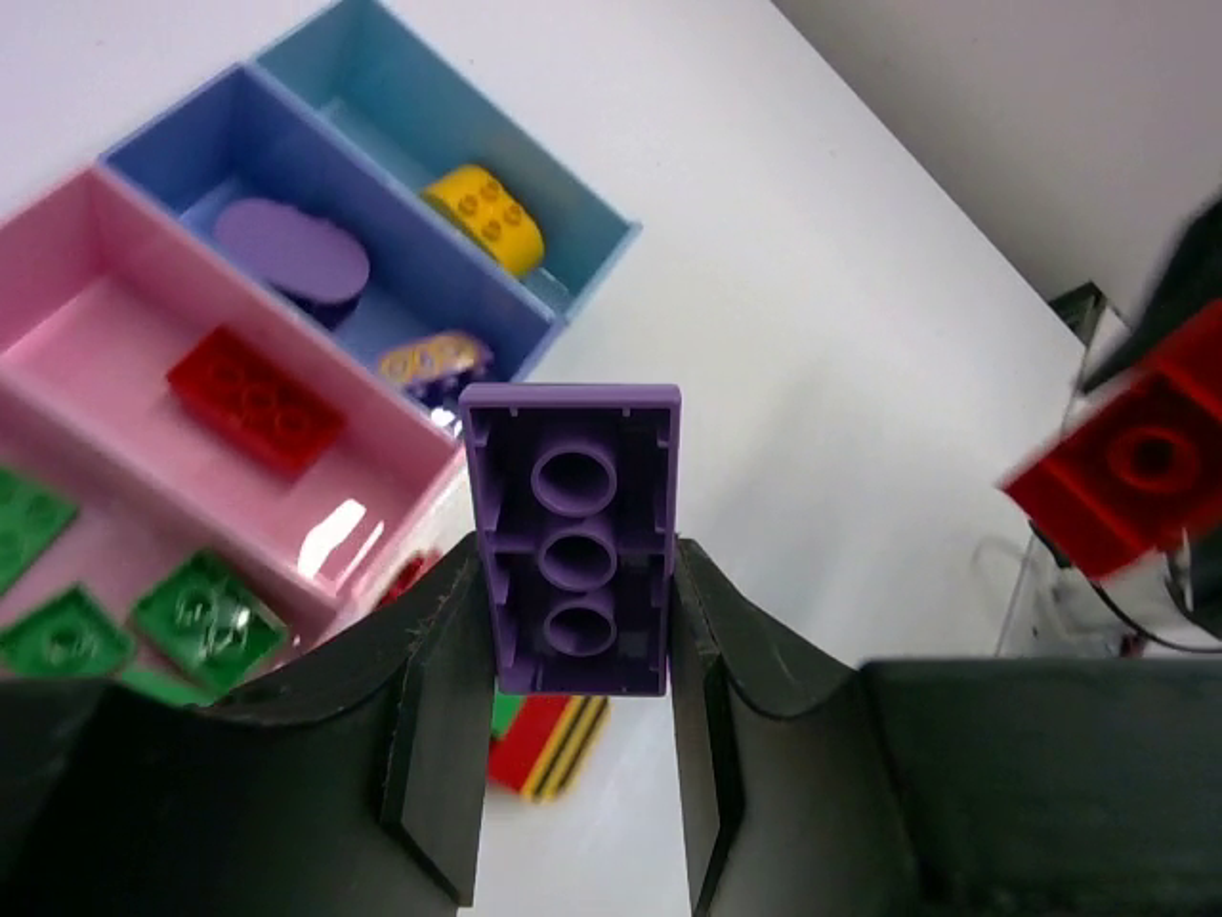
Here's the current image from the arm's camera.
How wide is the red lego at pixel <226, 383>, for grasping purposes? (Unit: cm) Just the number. 3.5
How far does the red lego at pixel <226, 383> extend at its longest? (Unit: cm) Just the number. 6.4
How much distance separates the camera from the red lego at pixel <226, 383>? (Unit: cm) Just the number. 30.4
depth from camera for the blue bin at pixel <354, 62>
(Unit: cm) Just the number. 36.4
